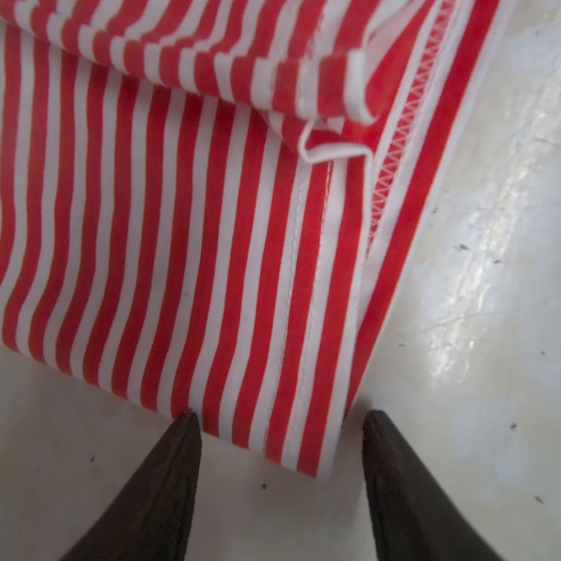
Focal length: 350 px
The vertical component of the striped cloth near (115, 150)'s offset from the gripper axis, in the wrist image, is 6.6 cm up.
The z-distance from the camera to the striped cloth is 9.6 cm.
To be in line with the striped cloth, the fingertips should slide 4.4 cm to the left.
